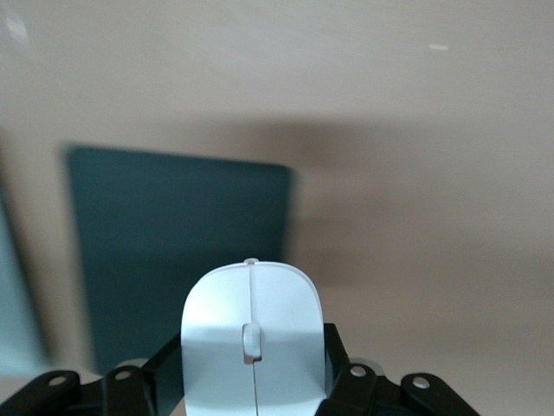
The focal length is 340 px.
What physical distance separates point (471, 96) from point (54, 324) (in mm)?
360

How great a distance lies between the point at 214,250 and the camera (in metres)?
0.25

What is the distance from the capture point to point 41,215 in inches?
9.71

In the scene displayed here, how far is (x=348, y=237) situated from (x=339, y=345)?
0.12 metres

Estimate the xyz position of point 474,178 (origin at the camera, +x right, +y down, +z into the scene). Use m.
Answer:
(0.133, -0.023, 0.227)

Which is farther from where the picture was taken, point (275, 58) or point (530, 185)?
point (530, 185)

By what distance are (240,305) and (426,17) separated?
0.628 feet

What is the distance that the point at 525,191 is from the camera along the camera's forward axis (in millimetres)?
229

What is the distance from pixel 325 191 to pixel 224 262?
93mm

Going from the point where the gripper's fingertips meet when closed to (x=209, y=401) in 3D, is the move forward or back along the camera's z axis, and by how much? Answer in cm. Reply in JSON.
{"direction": "back", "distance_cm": 3.3}

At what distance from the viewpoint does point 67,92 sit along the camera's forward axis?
216mm

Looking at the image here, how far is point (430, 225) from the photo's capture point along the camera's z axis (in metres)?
0.24

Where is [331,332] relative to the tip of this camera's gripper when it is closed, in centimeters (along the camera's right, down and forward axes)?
(3.2, -1.1, -2.2)

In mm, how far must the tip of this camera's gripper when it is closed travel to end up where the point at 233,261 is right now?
97

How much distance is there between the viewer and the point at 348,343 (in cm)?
28.0

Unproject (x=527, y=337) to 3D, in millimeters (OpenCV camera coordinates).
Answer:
(202, 103, 272)

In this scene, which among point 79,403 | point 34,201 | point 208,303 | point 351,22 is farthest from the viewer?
point 34,201

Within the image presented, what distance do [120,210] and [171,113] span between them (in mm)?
81

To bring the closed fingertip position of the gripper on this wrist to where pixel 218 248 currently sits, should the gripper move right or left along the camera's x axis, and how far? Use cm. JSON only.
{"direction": "left", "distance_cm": 3.5}

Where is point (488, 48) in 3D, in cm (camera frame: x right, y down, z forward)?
(12.5, -9.8, 19.9)

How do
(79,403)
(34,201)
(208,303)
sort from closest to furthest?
(79,403), (208,303), (34,201)

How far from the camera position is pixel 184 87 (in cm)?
21.2

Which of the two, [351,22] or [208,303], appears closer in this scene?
[208,303]

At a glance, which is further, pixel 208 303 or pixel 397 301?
pixel 397 301

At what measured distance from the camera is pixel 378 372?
0.931 ft

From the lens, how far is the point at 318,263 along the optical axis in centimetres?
25.3

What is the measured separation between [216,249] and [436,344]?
0.20 metres
